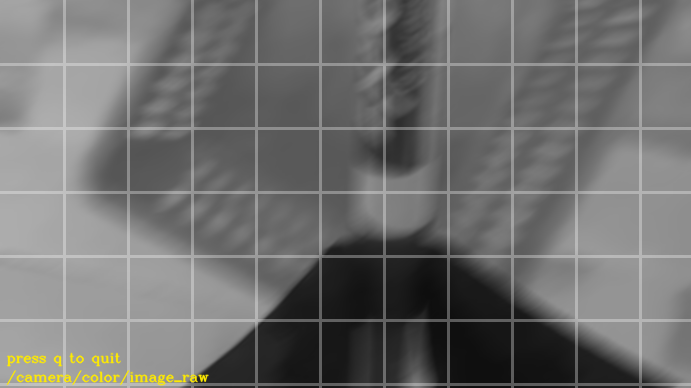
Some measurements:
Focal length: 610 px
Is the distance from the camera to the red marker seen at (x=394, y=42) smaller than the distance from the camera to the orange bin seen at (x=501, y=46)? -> Yep
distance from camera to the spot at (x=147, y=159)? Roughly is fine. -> Approximately 17 centimeters
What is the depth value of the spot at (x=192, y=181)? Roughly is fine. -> Approximately 18 centimeters
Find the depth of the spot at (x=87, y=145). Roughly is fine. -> Approximately 21 centimeters
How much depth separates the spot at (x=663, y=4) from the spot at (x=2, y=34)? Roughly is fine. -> Approximately 5 centimeters
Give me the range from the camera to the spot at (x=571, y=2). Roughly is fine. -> Approximately 20 centimeters
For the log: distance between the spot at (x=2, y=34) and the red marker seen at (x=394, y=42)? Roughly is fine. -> Approximately 18 centimeters
